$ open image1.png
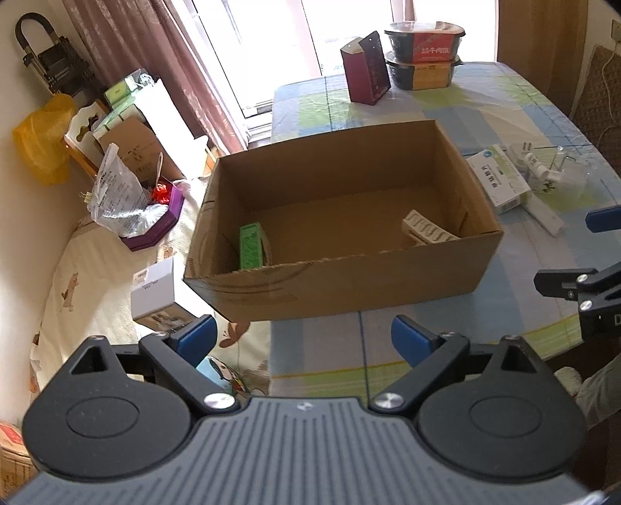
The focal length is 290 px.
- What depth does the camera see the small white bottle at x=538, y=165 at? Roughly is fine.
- about 0.34 m
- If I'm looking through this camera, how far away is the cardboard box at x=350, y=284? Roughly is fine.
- about 0.30 m
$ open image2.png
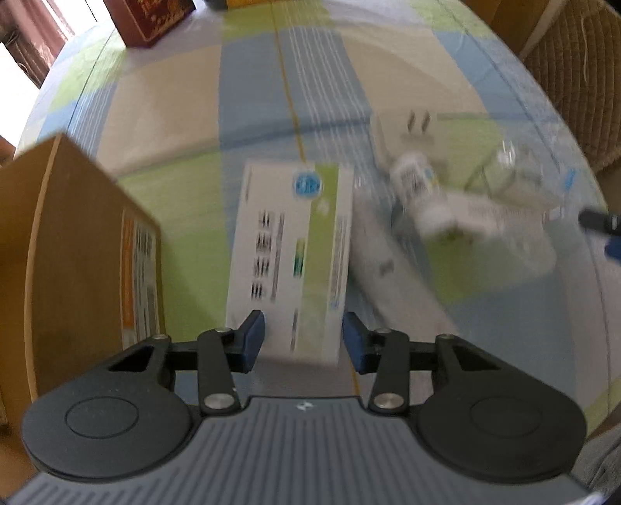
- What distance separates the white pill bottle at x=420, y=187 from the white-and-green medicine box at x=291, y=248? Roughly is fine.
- about 0.08 m
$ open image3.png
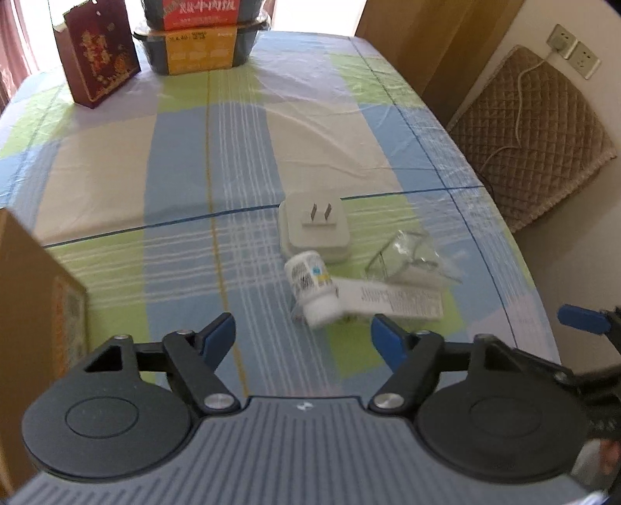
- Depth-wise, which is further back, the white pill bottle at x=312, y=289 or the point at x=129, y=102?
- the point at x=129, y=102
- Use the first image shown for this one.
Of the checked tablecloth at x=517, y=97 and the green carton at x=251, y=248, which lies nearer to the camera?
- the green carton
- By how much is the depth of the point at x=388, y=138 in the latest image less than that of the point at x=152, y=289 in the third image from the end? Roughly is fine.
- 0.21 m
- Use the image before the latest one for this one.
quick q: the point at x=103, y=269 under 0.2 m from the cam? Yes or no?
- yes
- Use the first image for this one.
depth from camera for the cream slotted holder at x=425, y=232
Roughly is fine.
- about 0.35 m
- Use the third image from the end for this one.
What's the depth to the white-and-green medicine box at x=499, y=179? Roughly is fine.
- about 0.38 m
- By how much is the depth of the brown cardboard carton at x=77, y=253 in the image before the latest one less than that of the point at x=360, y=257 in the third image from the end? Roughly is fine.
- 0.15 m
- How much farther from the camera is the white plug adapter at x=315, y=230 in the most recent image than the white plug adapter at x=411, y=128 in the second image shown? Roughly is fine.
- 0.05 m
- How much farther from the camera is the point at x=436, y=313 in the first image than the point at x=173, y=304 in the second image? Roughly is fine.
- 0.14 m
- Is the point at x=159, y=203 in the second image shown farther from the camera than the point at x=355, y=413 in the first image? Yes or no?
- yes
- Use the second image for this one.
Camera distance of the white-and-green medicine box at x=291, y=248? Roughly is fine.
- about 0.14 m
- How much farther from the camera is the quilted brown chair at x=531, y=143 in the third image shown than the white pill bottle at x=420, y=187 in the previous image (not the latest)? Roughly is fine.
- 0.41 m
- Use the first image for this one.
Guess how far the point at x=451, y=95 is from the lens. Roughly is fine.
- about 0.59 m
